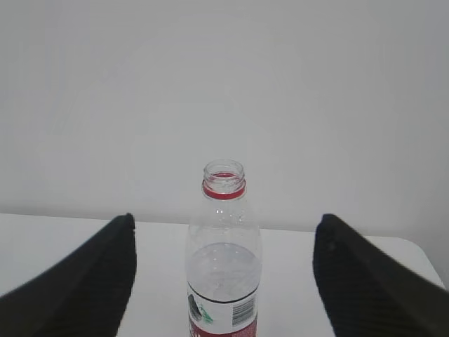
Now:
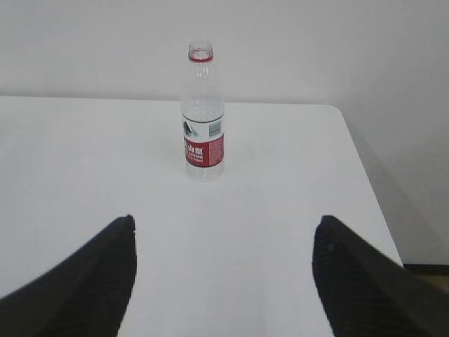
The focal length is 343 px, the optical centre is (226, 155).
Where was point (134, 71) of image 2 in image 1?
[132, 188]
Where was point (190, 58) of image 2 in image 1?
[206, 192]
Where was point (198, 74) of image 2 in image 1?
[219, 218]
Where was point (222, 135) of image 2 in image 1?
[254, 319]
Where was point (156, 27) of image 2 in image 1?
[165, 134]
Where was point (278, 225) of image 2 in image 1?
out of view
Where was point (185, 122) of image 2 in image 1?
[192, 296]
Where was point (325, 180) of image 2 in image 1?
out of view
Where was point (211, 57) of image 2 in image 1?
[242, 190]
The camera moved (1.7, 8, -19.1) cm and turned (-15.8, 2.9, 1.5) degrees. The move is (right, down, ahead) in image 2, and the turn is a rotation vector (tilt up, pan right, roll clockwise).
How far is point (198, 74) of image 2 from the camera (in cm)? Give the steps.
Same point in image 1: (219, 218)
Lens distortion: small
Without the rotation = (219, 218) rotated by (15.8, -2.9, -1.5) degrees = (202, 123)
Disparity in y = 123 - 74 = 49 px
Pixels from centre = 123 - 155 = -32 px
Depth = (focal length * move down - pixels from centre * move ahead) / disparity = (343 * 8 - (-32) * (-19.1)) / 49 = (2744 - 611.2) / 49 = 2132.8 / 49 = 43.5 cm
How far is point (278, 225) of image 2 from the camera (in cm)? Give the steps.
Same point in image 1: out of view, so can't triangulate
Estimated depth ~ 49.2 cm
